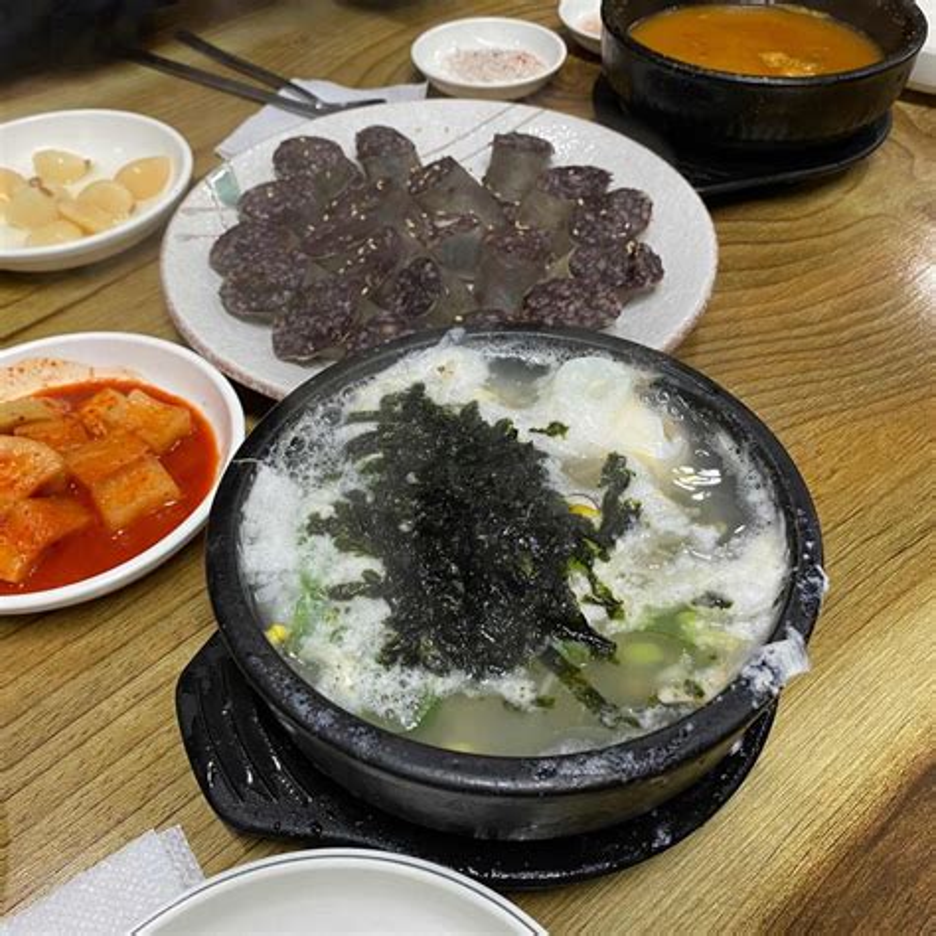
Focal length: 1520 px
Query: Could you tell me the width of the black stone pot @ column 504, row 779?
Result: roughly 0.164 meters
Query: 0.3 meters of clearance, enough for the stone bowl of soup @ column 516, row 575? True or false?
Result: true
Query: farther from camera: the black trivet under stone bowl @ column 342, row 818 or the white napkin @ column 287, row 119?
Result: the white napkin
